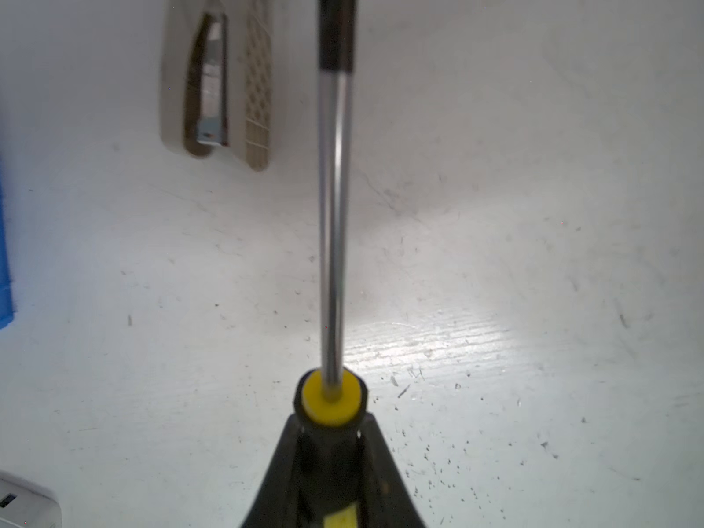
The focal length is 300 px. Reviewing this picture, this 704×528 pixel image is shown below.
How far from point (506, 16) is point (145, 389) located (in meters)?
0.298

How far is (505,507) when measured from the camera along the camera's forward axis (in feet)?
0.653

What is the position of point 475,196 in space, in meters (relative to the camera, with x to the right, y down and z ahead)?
(0.063, -0.033, 0.157)

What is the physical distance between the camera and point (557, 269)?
16.3 centimetres

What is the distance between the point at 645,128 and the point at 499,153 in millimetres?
62

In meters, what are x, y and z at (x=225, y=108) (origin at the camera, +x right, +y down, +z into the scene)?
(-0.058, -0.067, 0.130)

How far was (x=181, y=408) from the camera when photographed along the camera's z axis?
20.5cm

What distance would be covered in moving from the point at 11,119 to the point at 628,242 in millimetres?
359

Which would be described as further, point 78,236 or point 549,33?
point 78,236

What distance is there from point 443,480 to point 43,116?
331 mm

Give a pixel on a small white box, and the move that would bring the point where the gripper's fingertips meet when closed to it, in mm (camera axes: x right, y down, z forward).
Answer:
(13, 507), offset (-276, 142, 132)

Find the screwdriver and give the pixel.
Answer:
[333, 229]

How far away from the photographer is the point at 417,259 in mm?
167

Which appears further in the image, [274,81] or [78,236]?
[78,236]

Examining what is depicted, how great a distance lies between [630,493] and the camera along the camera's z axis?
0.189m

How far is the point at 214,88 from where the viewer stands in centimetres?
13.0

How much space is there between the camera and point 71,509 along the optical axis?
240mm

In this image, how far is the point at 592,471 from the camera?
7.39 inches
